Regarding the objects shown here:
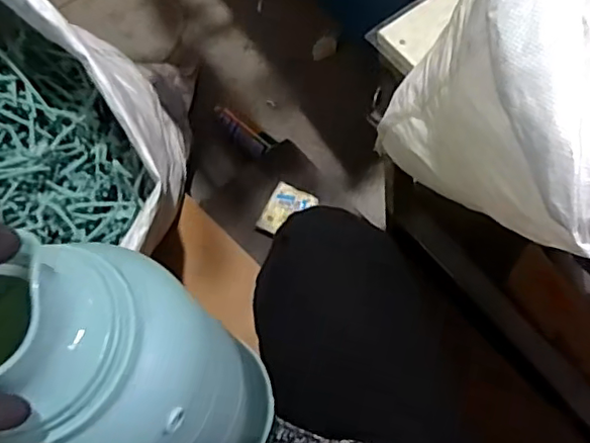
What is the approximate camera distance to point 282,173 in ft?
3.655

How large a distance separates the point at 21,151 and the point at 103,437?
0.667 meters

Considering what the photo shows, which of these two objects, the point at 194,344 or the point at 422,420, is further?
the point at 422,420

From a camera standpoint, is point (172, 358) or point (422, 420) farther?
point (422, 420)

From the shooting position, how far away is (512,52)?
378 mm

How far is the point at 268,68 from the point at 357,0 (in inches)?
10.34

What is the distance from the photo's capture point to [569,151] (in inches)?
13.84

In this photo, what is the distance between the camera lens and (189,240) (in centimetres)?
107.3

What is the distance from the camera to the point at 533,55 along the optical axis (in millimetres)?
368

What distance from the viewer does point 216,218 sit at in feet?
3.642

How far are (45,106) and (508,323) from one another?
820mm

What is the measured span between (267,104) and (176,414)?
1.090 m

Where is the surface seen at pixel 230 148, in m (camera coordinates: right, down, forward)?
(-0.136, -0.169, 1.378)

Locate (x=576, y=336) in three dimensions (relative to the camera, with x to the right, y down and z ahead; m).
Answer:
(0.442, 0.179, 0.860)

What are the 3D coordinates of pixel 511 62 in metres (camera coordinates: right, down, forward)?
(0.148, -0.108, 0.379)

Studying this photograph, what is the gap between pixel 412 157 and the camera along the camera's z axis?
21.87 inches

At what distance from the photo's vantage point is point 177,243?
1.098 meters

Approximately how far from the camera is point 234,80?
141.3 centimetres

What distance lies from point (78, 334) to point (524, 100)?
0.301 m

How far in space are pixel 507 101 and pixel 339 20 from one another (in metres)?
1.037
